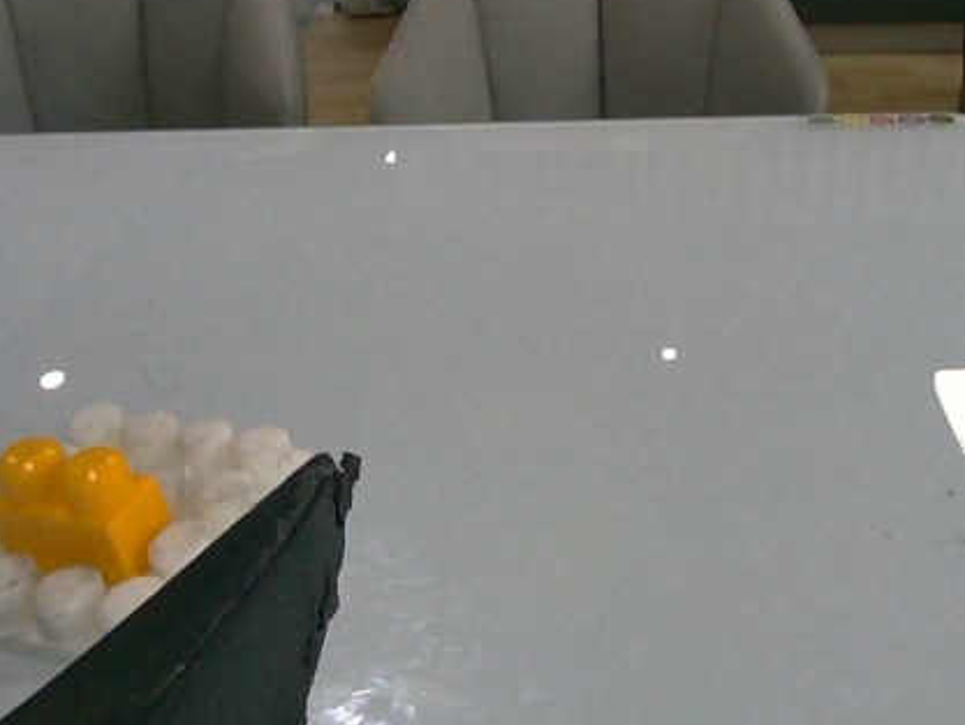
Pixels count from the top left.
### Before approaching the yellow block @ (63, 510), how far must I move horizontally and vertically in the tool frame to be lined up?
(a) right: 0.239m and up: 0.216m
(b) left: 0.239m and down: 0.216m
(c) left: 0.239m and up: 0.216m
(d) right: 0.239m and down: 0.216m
b

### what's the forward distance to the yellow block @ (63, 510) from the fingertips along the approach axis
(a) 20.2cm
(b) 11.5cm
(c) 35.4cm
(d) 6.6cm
a

